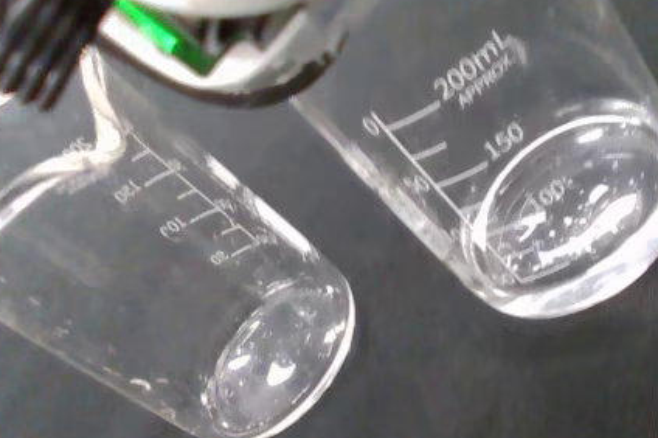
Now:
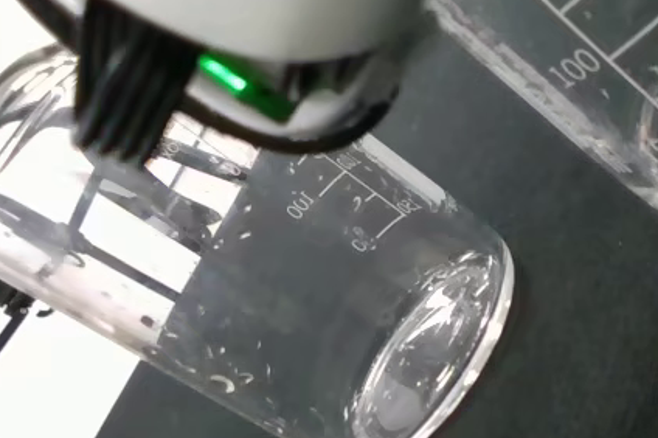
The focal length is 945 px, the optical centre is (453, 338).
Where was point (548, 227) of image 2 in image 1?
[377, 271]
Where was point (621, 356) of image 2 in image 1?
[451, 391]
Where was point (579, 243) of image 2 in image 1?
[407, 293]
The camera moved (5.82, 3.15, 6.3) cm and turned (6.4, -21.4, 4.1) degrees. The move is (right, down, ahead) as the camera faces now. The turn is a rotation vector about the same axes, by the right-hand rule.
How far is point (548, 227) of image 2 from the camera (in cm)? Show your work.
Same point in image 1: (377, 271)
Lens distortion: small
Without the rotation = (377, 271) rotated by (-6.4, 21.4, -4.1) degrees = (737, 370)
Disparity in x = 737 - 548 = 189 px
Pixels from centre = 737 - 453 = 284 px
Depth = (focal length · move right - pixels from centre · move ahead) / disparity = (945 · 5.82 - 284 · 6.3) / 189 = (5499.9 - 1789.2) / 189 = 3710.7 / 189 = 19.6 cm
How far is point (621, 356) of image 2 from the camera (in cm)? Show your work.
Same point in image 1: (451, 391)
Lens distortion: small
Without the rotation = (451, 391) rotated by (-6.4, 21.4, -4.1) degrees = (832, 494)
Disparity in x = 832 - 621 = 211 px
Pixels from centre = 832 - 453 = 379 px
Depth = (focal length · move right - pixels from centre · move ahead) / disparity = (945 · 5.82 - 379 · 6.3) / 211 = (5499.9 - 2387.7) / 211 = 3112.2 / 211 = 14.7 cm
